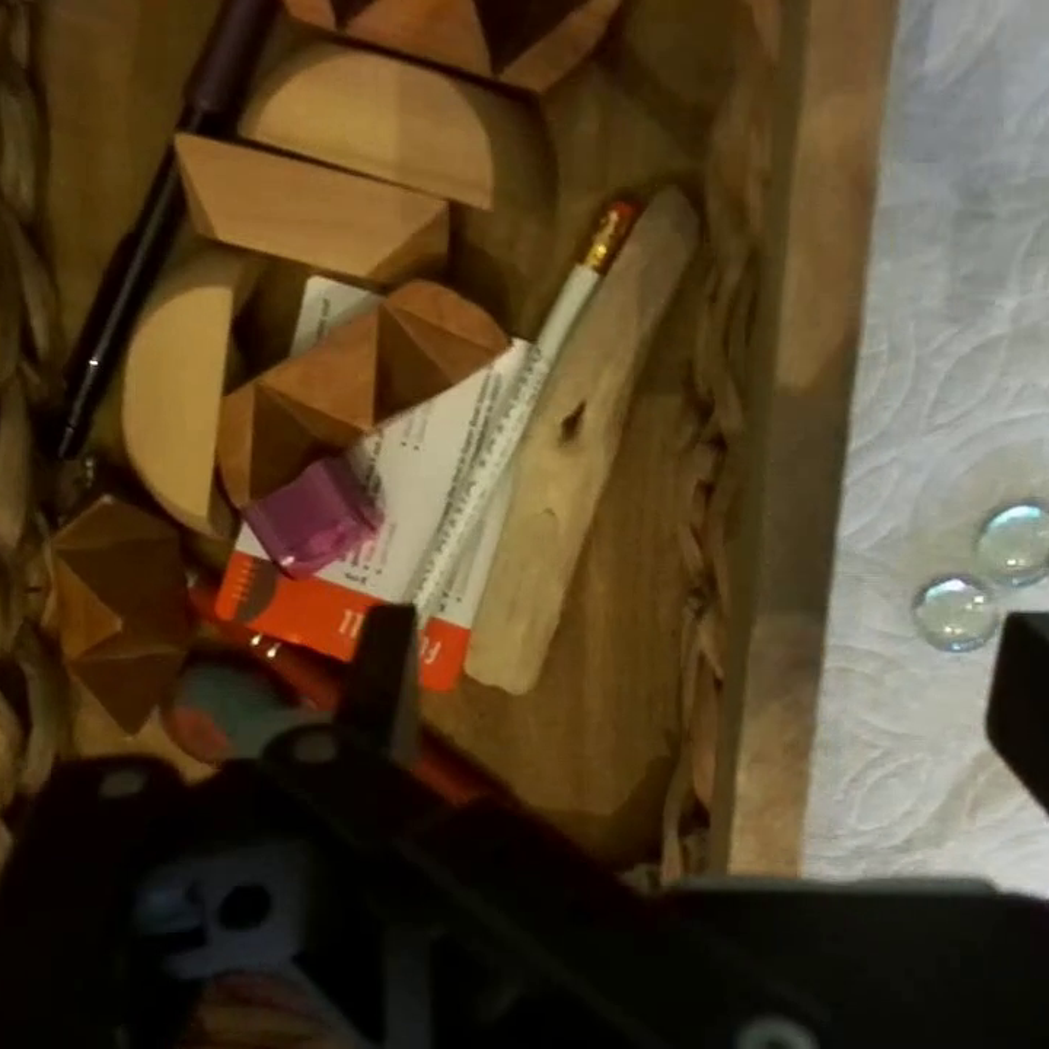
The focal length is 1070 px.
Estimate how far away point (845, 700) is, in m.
0.27
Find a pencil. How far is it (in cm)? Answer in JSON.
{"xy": [568, 324], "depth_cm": 24.6}
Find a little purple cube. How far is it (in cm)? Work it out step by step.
Position in the image: (313, 515)
Opposite edges: (267, 553), (366, 484)
Size in the image = sqrt((366 - 267)^2 + (553 - 484)^2) = 121 px
Physical size ≈ 2.9 cm
Depth = focal length * physical size / size in the image = 1070 * 2.9 / 121 = 25.6 cm
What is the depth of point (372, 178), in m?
0.23
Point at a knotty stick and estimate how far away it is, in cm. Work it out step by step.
Position in the image: (560, 510)
Opposite edges: (484, 683), (666, 190)
Size in the image = sqrt((666 - 484)^2 + (683 - 190)^2) = 526 px
Physical size ≈ 12.4 cm
Depth = focal length * physical size / size in the image = 1070 * 12.4 / 526 = 25.2 cm
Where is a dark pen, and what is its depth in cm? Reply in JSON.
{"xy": [123, 293], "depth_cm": 25.5}
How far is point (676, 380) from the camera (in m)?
0.25
